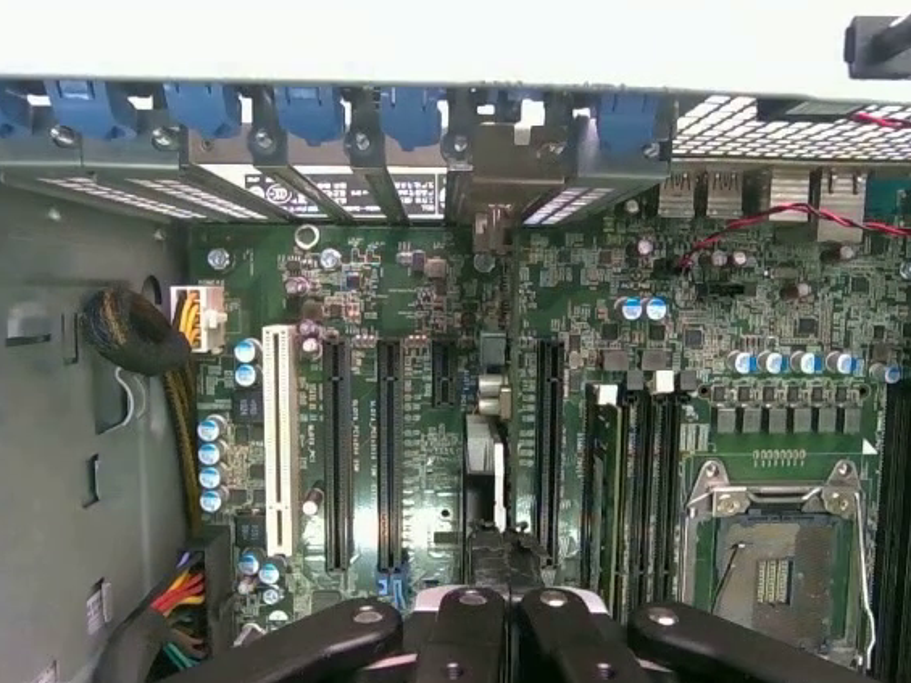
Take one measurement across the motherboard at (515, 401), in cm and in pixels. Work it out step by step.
Real size ≈ 27.8 cm
Opposite edges: (199, 381), (899, 427)
Size in pixels = √((899 − 199)² + (427 − 381)²) = 702 px
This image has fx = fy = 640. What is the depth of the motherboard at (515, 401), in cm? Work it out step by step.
Distance = focal length × real size ÷ size in pixels = 640 × 27.8 ÷ 702 = 25.3 cm
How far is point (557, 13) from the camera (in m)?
0.091
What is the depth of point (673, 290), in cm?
24.7
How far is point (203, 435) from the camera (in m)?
0.236
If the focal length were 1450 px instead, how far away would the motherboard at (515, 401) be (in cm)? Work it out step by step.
Distance = focal length × real size ÷ size in pixels = 1450 × 27.8 ÷ 702 = 57.4 cm
